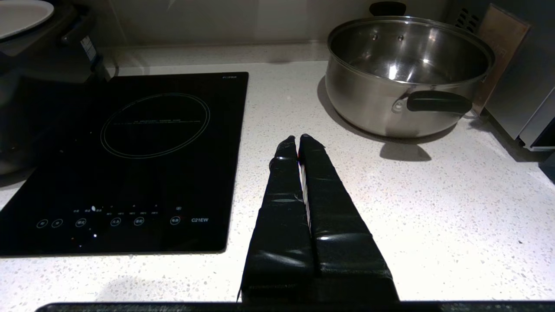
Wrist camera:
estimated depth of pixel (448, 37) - 490 mm.
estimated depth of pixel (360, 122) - 450 mm.
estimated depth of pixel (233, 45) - 642 mm.
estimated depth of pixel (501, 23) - 433 mm.
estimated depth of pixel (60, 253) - 326 mm.
